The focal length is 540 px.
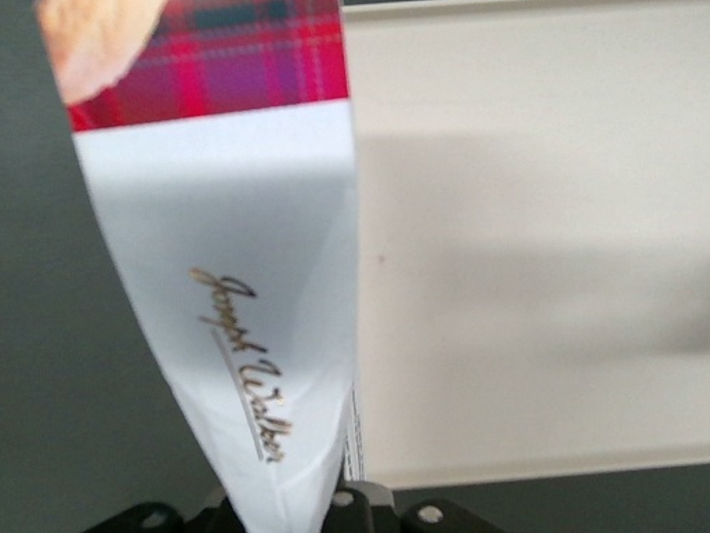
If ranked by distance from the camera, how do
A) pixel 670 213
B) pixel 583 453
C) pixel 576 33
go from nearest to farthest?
pixel 576 33 → pixel 670 213 → pixel 583 453

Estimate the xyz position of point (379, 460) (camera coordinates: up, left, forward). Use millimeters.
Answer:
(-118, -15, 324)

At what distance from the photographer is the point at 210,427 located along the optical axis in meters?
0.09

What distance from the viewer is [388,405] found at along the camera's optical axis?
317 millimetres

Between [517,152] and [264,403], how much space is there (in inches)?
9.47

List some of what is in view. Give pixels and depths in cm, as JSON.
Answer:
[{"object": "tray", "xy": [560, 216], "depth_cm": 30.0}, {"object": "cookie box", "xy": [229, 257], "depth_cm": 8.5}]

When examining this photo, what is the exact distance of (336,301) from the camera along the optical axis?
95 millimetres

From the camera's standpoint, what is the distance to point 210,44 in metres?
0.07

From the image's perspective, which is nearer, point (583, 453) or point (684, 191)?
point (684, 191)

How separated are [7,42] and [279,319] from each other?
274 mm

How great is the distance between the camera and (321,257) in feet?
0.29

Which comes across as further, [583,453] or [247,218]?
[583,453]

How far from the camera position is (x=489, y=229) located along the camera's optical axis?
0.30 m

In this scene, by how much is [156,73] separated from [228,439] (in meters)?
0.06

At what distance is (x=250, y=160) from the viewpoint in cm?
8.1

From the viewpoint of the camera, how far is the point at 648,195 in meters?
0.30

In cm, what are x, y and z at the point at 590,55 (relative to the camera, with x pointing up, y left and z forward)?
(11.0, -12.3, 28.4)

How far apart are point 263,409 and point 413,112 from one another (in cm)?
22.6
